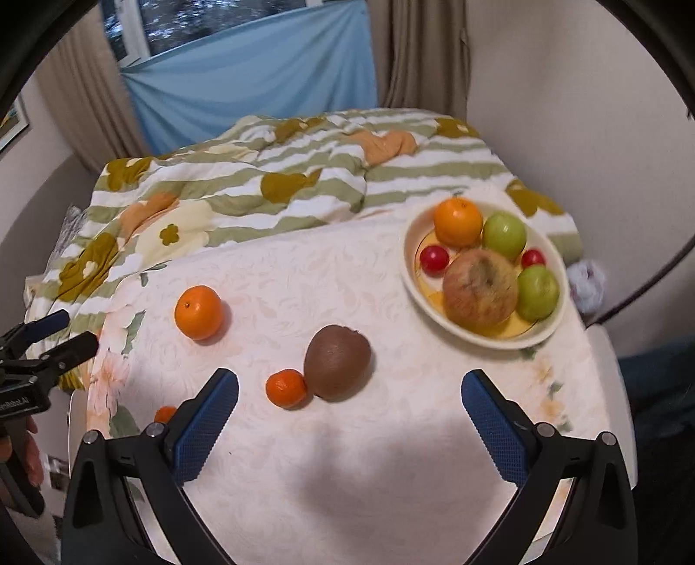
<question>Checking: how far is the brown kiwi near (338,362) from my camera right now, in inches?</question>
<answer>It's roughly 8.0 in from the lens.</answer>
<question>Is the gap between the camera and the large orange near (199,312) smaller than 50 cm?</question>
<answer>Yep</answer>
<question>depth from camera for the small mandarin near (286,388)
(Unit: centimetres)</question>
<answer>About 20.3 cm from the camera.</answer>
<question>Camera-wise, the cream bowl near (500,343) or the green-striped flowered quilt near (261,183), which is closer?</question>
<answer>The cream bowl, I think.</answer>
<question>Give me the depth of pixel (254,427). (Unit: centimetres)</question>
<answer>Pixel (254,427) sits about 21.3 cm away.</answer>
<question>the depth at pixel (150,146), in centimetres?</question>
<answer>I'd say 102.4 cm.</answer>
